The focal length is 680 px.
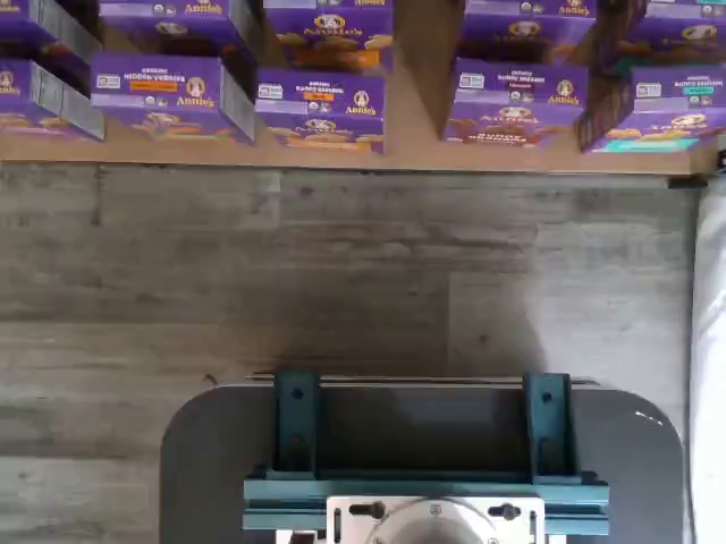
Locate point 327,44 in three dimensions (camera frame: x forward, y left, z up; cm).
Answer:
(82.0, 5.4, 28.6)

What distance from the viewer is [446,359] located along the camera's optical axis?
985 mm

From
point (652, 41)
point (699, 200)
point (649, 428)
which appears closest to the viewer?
point (649, 428)

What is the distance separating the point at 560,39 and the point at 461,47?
11.2cm

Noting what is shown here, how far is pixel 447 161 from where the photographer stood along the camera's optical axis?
36.05 inches

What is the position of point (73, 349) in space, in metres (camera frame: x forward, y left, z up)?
(1.003, 0.436, -0.095)

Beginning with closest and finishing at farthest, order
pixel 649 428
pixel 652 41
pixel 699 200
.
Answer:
pixel 649 428, pixel 652 41, pixel 699 200

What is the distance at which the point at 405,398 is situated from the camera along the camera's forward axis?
2.184 feet

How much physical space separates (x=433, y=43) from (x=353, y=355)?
444 millimetres

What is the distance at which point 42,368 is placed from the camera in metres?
1.004

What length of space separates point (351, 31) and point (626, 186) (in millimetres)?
459

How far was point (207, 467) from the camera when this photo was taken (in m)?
0.663

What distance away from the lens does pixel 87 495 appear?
3.293ft

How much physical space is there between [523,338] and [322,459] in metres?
0.422

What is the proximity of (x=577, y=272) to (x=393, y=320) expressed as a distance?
272 mm

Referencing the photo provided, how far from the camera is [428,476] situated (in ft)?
2.012

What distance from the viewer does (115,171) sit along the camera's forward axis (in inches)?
39.31

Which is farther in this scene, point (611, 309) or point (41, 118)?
point (611, 309)

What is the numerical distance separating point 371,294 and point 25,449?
1.819 ft

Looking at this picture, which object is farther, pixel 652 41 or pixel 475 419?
pixel 652 41

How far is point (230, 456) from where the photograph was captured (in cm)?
66.3

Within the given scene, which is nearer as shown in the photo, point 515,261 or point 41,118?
point 41,118

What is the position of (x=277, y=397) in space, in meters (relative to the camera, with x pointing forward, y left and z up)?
(0.634, 0.088, -0.105)
